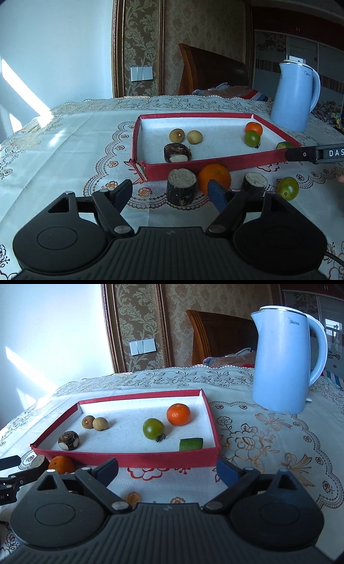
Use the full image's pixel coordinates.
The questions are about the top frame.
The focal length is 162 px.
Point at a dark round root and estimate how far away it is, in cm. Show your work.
Position in the image: (177, 152)
Edges: (164, 153), (190, 150)
Size in pixels = sqrt((190 - 164)^2 + (153 - 150)^2) = 26 px
Actual size: about 4.1 cm
Depth = focal length * actual size / size in pixels = 162 * 4.1 / 26 = 25.5 cm
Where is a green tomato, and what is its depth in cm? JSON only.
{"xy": [252, 138], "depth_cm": 28.8}
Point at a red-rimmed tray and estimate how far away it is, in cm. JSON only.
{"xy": [200, 165], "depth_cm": 20.4}
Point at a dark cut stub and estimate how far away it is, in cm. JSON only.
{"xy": [182, 187], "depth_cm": 16.4}
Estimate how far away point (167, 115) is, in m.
0.37
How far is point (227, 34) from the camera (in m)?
1.73
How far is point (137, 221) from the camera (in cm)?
15.6
